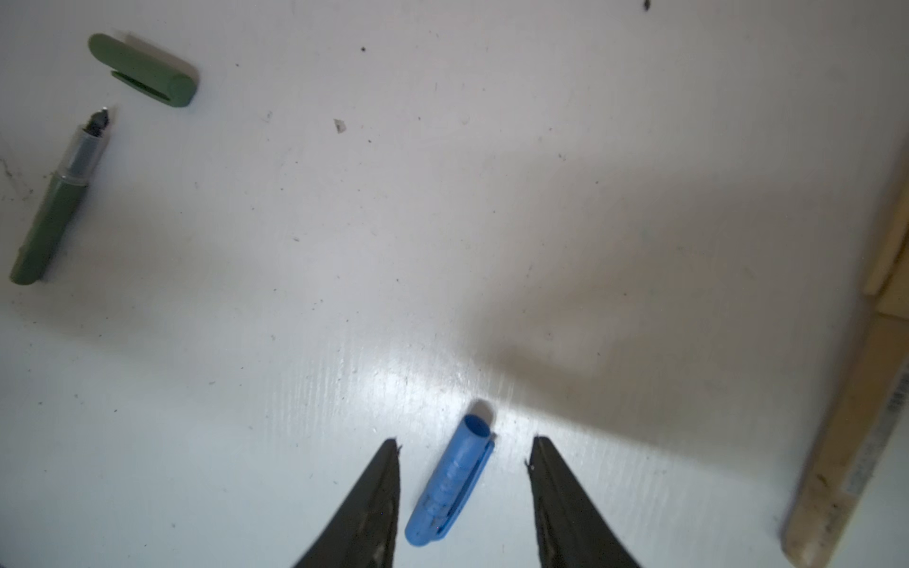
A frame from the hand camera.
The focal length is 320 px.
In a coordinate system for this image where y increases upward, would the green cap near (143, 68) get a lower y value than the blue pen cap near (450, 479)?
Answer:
no
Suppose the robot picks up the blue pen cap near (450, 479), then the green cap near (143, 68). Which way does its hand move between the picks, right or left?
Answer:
left
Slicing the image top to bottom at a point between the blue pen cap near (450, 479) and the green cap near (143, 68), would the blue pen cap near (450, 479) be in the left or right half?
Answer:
right
